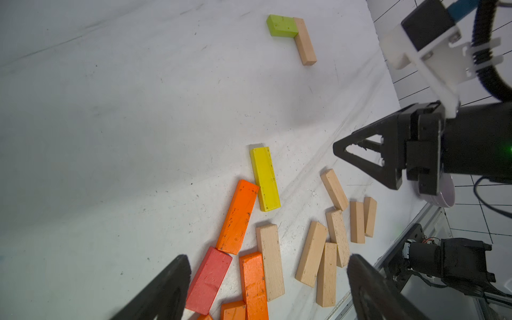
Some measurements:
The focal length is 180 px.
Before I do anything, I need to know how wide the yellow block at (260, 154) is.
1.2 in
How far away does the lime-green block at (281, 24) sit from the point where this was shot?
13.4 in
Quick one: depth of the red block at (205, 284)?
8.1 in
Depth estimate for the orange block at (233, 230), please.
9.1 in
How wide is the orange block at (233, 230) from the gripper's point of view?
1.2 in
